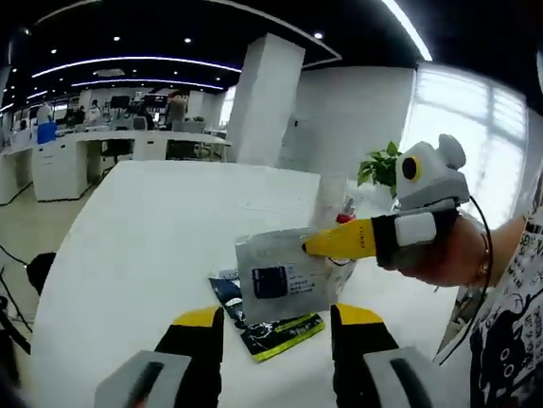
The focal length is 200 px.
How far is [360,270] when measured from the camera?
0.384 metres

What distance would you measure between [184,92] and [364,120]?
16.091 feet

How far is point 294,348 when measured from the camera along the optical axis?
0.193 metres

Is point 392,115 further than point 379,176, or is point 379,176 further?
point 392,115

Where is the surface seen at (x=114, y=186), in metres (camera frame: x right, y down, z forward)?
(-0.487, -0.061, 0.481)

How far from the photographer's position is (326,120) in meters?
2.841

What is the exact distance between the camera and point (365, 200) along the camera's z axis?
41.21 inches

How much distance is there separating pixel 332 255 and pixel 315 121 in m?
3.284

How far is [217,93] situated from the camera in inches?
195.26

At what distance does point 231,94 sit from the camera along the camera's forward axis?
15.649 feet

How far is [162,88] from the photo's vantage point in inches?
175.72

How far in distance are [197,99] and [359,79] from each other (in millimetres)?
4341

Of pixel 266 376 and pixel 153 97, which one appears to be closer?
pixel 266 376

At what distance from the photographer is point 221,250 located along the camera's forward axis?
0.348m

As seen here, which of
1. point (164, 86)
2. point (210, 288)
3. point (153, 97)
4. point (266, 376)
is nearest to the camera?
point (266, 376)

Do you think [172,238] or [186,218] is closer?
[172,238]

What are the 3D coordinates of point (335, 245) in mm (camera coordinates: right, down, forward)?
(42, 27, 124)

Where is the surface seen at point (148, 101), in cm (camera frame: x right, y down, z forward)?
(-268.3, -228.9, 337.1)

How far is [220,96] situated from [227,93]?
0.201m

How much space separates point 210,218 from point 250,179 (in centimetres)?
43.7

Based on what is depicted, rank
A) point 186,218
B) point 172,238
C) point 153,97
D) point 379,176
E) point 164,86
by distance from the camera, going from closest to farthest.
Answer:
point 172,238 → point 186,218 → point 379,176 → point 153,97 → point 164,86

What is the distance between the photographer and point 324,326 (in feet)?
0.753

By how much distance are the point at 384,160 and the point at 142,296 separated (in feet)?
3.901
